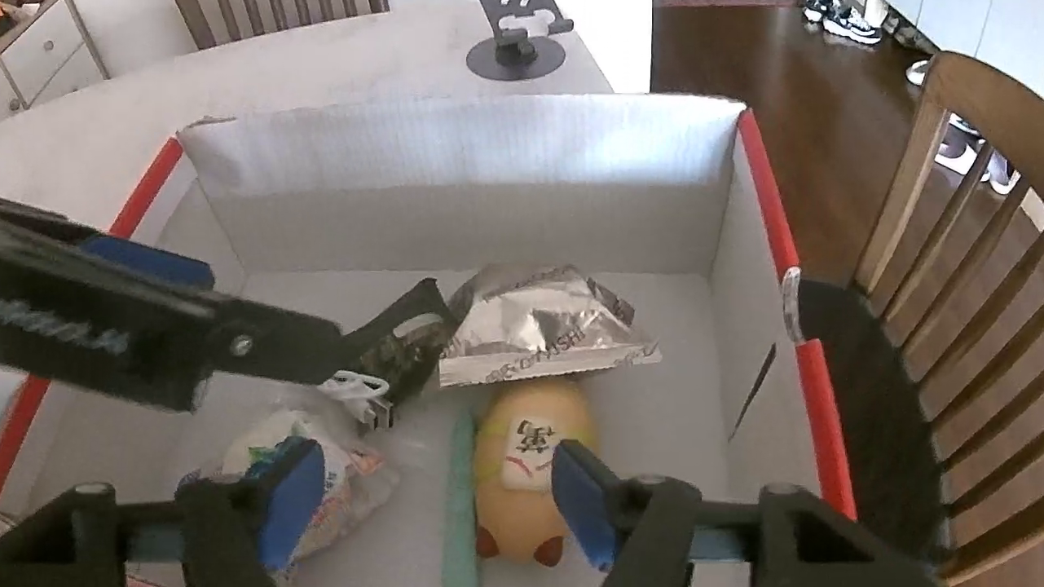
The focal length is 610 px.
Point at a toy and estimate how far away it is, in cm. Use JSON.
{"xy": [528, 431], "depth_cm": 21.7}
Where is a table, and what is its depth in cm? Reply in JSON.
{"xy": [345, 55], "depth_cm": 52.7}
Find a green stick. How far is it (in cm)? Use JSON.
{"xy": [460, 521], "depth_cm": 24.1}
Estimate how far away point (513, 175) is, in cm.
27.9
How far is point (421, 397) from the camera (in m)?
0.28
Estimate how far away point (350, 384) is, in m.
0.26
